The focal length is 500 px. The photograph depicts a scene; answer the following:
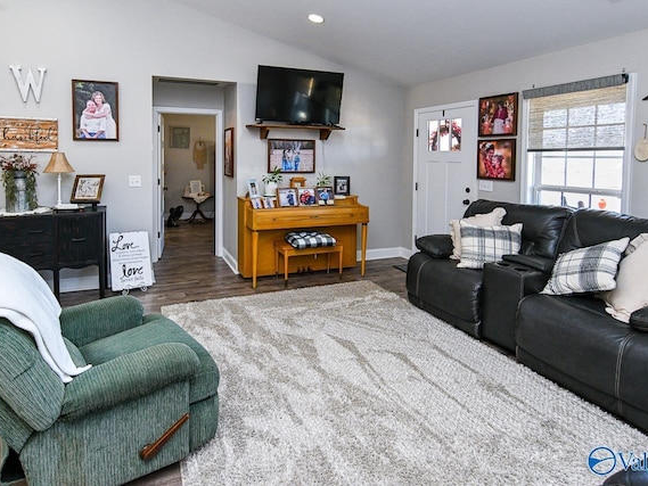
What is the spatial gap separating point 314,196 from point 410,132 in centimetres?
168

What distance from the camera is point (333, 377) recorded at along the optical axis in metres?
3.06

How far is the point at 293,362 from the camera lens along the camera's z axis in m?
3.28

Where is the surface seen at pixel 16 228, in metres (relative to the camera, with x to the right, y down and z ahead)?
(-2.63, -0.13, 4.33)

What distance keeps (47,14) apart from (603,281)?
5251 millimetres

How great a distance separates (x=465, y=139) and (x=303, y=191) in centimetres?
191

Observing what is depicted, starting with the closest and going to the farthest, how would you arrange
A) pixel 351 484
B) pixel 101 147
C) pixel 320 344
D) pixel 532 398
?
pixel 351 484 → pixel 532 398 → pixel 320 344 → pixel 101 147

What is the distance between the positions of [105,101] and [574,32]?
4.35 metres

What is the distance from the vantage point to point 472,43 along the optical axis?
4615mm

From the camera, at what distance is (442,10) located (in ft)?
13.5

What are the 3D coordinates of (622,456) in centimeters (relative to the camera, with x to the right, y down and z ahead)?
(134, 96, 221)

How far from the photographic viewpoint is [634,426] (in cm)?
247

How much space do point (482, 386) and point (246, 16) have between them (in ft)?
14.3

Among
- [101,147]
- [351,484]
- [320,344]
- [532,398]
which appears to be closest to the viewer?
[351,484]

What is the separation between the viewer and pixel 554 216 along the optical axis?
375 cm

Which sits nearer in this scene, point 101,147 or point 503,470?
point 503,470

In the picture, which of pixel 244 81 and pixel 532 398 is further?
pixel 244 81

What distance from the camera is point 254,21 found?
5.34 m

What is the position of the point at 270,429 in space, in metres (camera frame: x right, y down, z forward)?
(-0.26, 0.92, 2.47)

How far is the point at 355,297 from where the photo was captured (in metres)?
4.81

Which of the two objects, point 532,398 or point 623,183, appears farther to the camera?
point 623,183

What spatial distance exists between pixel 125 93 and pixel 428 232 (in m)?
3.79

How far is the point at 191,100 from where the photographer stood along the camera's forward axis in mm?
6508
